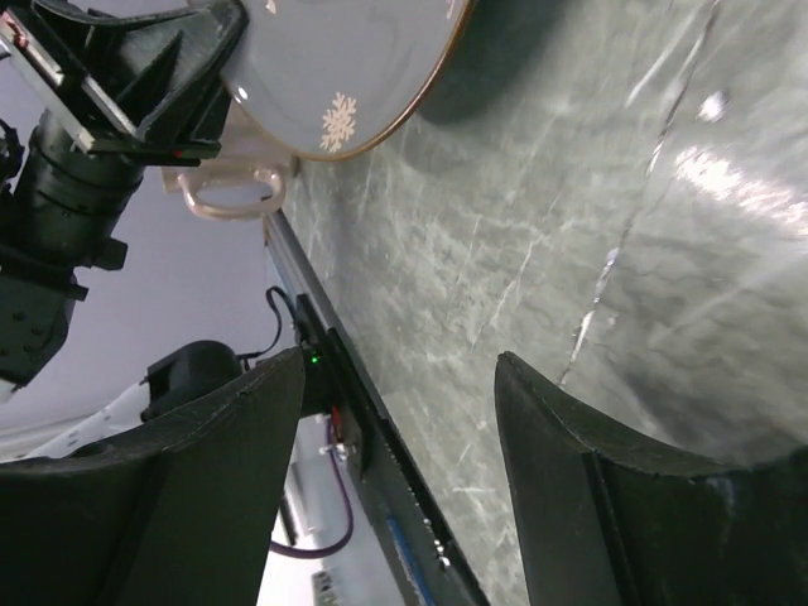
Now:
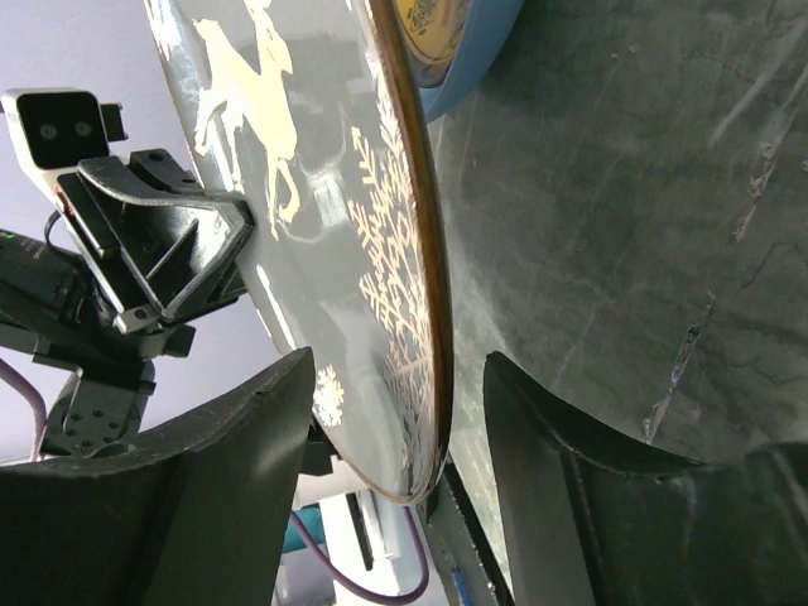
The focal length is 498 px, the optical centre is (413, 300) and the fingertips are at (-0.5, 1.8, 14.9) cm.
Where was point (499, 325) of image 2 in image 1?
[440, 275]
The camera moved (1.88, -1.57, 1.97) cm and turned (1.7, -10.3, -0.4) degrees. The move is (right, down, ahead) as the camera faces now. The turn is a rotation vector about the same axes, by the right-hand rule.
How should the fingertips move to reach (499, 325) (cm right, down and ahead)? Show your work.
Same point in image 1: (440, 275)
Lens distortion: small
With the camera's turn undone = (440, 275) rotated by (-1.7, 10.3, 0.4) degrees = (532, 290)
Disparity in y = 290 − 325 = -35 px
Pixels from centre = 290 − 300 = -10 px
Depth = (focal length × move down − pixels from centre × move ahead) / disparity = (498 × (-1.57) − (-10) × 1.97) / (-35) = (-781.86 − (-19.7)) / (-35) = -762.16 / (-35) = 21.8 cm
Right of the camera = (x − centre x) × depth / focal length = (499 − 413) × 21.8 / 498 = 3.8 cm
Down from the camera = (y − centre y) × depth / focal length = (325 − 300) × 21.8 / 498 = 1.1 cm
Offset = (right, down, depth) − fingertips = (3.8, 1.1, 21.8) − (-0.5, 1.8, 14.9) = (4.3, -0.7, 6.9) cm
Between the fingers? no
